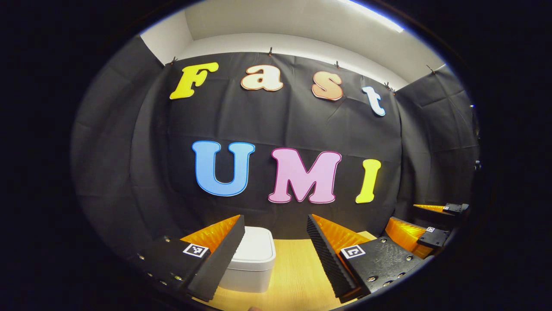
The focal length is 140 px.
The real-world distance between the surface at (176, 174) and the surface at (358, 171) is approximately 1046 mm.
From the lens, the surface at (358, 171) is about 682 mm away.
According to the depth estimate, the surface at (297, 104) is 672 mm from the camera.
